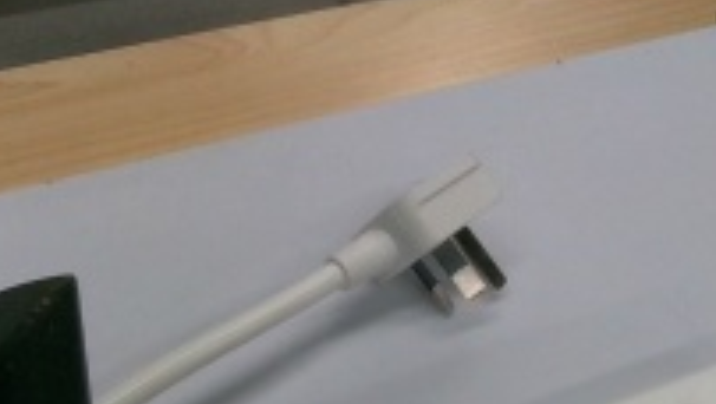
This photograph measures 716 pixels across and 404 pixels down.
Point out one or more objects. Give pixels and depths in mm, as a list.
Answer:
- flat white plug (437,232): 203 mm

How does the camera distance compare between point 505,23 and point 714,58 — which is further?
point 505,23

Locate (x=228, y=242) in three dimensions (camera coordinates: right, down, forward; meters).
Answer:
(-0.040, 0.013, 0.235)

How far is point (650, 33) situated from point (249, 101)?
7.87 inches

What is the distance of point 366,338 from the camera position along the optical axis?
0.214 metres

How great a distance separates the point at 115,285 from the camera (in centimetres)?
22.0

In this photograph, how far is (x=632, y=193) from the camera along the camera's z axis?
0.873 feet

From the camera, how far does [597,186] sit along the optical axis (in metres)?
0.267

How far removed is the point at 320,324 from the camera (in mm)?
216

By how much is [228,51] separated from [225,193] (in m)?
0.114

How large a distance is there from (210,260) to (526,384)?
3.85 inches

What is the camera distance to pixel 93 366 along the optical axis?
200 mm

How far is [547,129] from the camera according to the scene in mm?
287

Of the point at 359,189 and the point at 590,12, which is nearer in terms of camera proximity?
the point at 359,189

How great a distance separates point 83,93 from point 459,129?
0.153 metres

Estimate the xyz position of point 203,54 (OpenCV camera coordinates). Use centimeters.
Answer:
(-6.8, -6.4, 34.1)

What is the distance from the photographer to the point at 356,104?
32.5cm

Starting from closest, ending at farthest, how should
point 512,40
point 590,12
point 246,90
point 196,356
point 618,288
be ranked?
1. point 196,356
2. point 618,288
3. point 246,90
4. point 512,40
5. point 590,12
